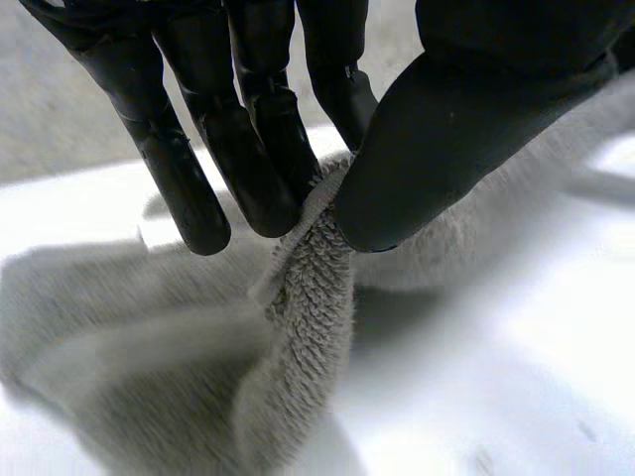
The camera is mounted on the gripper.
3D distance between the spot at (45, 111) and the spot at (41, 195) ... 14.4 centimeters
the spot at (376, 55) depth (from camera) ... 79.5 centimeters
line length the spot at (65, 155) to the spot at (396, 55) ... 65.4 centimeters
